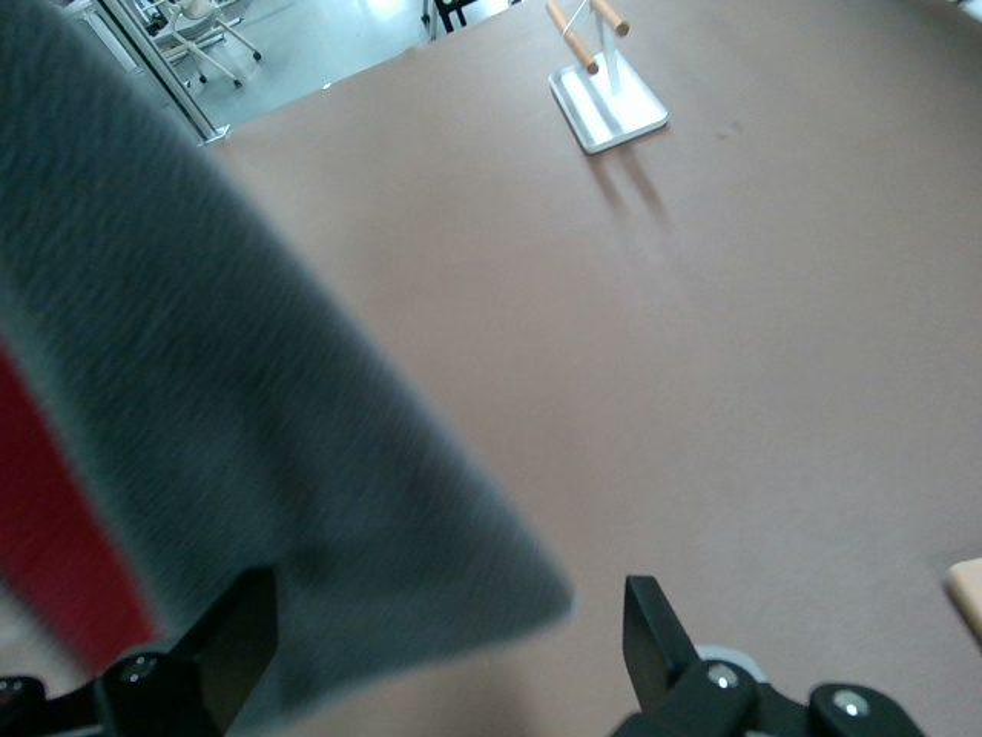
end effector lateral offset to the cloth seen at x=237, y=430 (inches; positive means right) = -1.9
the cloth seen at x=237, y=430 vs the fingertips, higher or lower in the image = higher
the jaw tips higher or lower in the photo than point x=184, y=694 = higher
